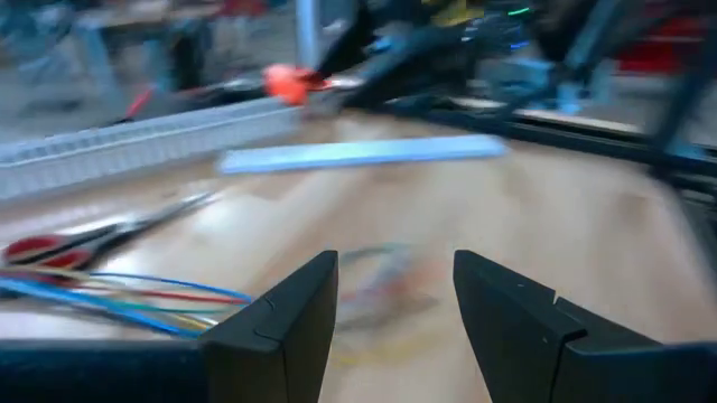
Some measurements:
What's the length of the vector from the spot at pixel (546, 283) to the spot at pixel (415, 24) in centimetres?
It's about 24.9 cm.

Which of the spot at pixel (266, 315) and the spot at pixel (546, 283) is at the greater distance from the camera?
The spot at pixel (546, 283) lies farther out.

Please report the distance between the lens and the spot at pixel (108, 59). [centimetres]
Maybe 331.2 cm.

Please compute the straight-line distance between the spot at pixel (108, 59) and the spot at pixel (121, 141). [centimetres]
It comes to 374.1 cm.

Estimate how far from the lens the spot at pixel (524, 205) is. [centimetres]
Depth: 41.5 cm.

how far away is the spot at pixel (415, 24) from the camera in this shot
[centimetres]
Roughly 30.9 cm from the viewpoint.

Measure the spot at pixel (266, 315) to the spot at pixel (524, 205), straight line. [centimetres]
Approximately 40.6 cm.

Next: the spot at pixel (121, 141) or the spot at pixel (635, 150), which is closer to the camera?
Looks like the spot at pixel (121, 141).

